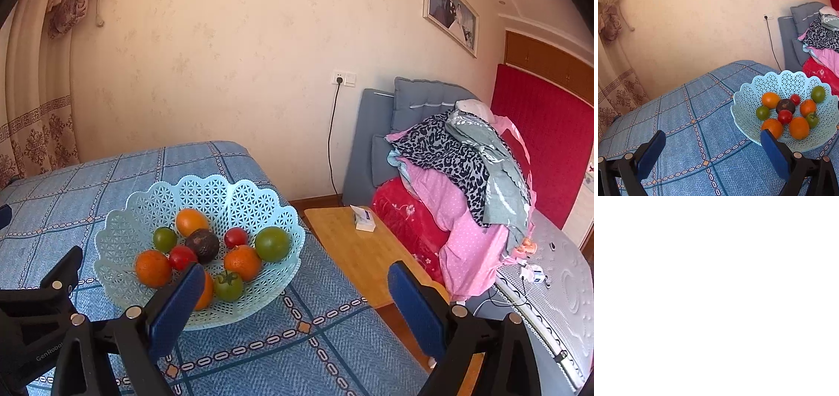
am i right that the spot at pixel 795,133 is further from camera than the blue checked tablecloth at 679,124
No
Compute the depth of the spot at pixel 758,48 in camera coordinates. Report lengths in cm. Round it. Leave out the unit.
119
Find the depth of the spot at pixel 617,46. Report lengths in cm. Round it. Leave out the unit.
69
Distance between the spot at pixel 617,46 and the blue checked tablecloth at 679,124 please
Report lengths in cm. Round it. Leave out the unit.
103
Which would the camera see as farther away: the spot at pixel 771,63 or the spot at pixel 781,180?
spot at pixel 771,63
